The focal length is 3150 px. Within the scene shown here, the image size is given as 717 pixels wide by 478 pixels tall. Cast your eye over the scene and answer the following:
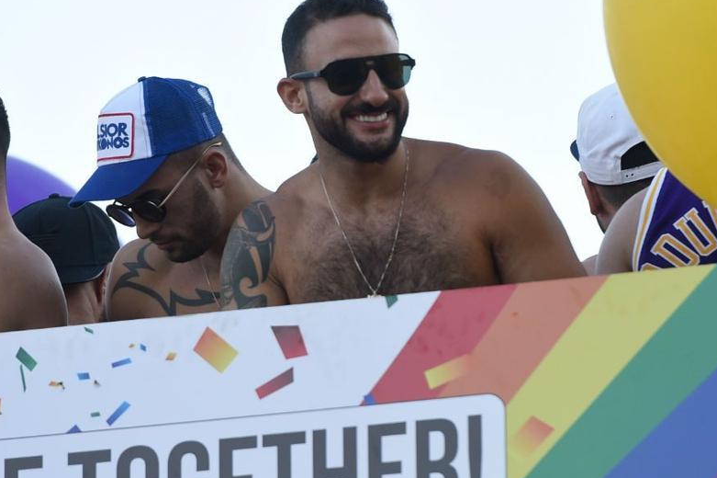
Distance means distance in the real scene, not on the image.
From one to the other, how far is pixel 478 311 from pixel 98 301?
19.1 ft

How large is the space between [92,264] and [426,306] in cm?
559

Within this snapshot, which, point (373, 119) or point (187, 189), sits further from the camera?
point (187, 189)

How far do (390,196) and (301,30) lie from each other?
47cm

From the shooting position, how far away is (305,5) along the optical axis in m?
7.98

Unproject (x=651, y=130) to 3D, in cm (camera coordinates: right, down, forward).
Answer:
(43, -16, 467)

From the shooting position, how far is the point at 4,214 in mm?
8116

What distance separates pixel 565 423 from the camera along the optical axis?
14.1 feet

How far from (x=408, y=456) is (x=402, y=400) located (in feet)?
0.26

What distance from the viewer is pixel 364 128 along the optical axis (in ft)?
24.9

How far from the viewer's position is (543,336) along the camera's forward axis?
4349mm

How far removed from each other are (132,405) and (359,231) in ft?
10.3

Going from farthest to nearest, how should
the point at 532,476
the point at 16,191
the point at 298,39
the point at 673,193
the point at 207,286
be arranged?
1. the point at 16,191
2. the point at 207,286
3. the point at 298,39
4. the point at 673,193
5. the point at 532,476

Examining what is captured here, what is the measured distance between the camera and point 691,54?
437 cm

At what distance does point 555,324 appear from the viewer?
4.35m

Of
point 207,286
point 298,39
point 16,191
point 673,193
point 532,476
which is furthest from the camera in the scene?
point 16,191

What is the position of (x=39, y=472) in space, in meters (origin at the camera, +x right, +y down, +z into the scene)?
(-0.48, 0.35, 4.74)

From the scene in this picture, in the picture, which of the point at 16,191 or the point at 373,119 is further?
the point at 16,191

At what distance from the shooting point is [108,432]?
4698 millimetres

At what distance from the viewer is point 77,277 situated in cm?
993

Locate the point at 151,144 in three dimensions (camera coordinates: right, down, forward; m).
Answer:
(-0.59, -0.27, 9.01)

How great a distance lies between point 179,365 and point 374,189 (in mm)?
3272

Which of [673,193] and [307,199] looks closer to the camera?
[673,193]
